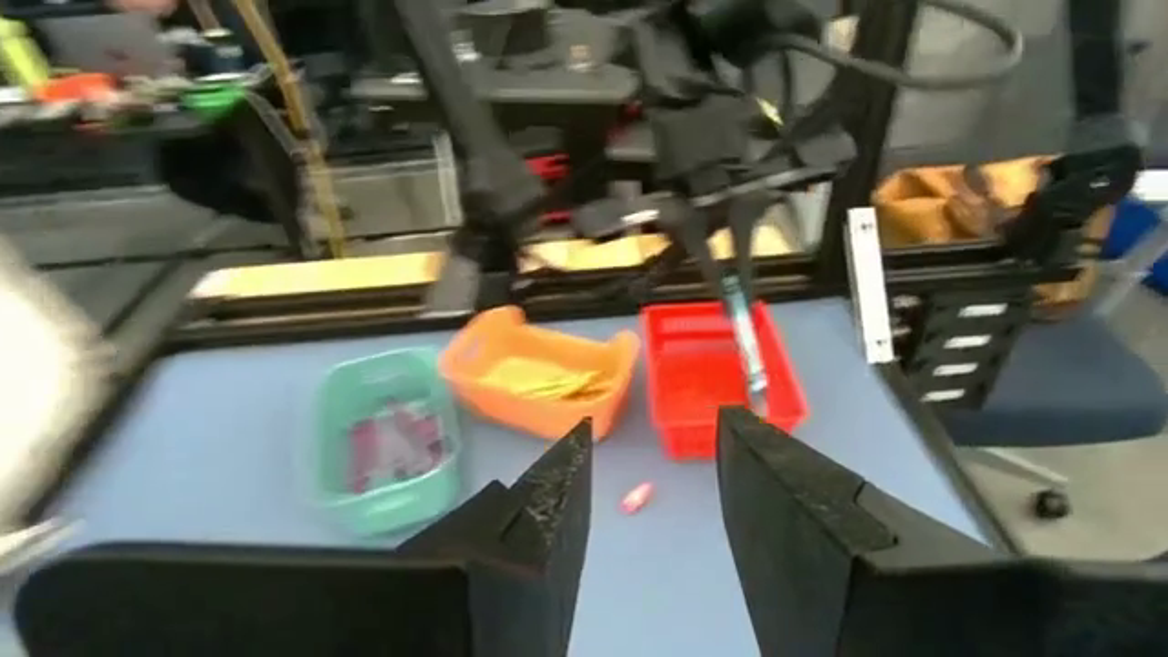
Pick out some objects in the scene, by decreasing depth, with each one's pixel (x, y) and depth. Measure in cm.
yellow item: [320, 179], 225.2 cm
brown paper bag: [935, 205], 105.6 cm
blue office chair: [1072, 380], 93.4 cm
red plastic basket: [692, 353], 56.8 cm
orange plastic basket: [495, 334], 56.5 cm
yellow item: [521, 376], 56.2 cm
teal plastic basket: [354, 391], 52.1 cm
small pink object: [364, 437], 51.0 cm
small pink object: [639, 495], 44.3 cm

